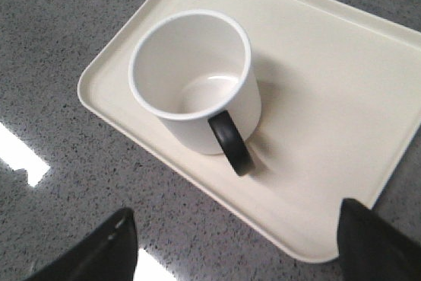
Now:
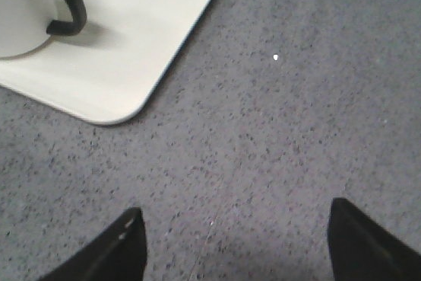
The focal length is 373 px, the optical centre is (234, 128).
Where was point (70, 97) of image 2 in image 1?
[270, 214]
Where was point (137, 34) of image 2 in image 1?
[343, 134]
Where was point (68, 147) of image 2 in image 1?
[269, 278]
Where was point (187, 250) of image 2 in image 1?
out of view
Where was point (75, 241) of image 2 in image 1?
out of view
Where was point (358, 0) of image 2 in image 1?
out of view
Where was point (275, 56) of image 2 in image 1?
out of view
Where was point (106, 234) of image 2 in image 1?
on the gripper
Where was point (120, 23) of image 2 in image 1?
[323, 118]
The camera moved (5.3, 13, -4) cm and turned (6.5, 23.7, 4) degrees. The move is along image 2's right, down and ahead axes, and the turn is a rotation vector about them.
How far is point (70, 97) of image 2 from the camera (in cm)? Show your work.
Same point in image 1: (270, 214)
Lens distortion: small
With the camera's turn undone = (270, 214) rotated by (-6.5, -23.7, -4) degrees = (118, 268)
Shift in y = 268 - 97 = 171 px
Pixels from centre = 268 - 128 = 140 px
Depth = (focal length × move down - pixels from centre × move ahead) / shift = (373 × 13 - 140 × (-4)) / 171 = (4849 - (-560)) / 171 = 5409 / 171 = 31.6 cm
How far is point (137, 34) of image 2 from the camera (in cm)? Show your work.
Same point in image 1: (343, 134)
Lens distortion: small
With the camera's turn undone = (343, 134) rotated by (-6.5, -23.7, -4) degrees = (187, 174)
Shift in y = 174 - 34 = 140 px
Pixels from centre = 174 - 128 = 46 px
Depth = (focal length × move down - pixels from centre × move ahead) / shift = (373 × 13 - 46 × (-4)) / 140 = (4849 - (-184)) / 140 = 5033 / 140 = 36.0 cm
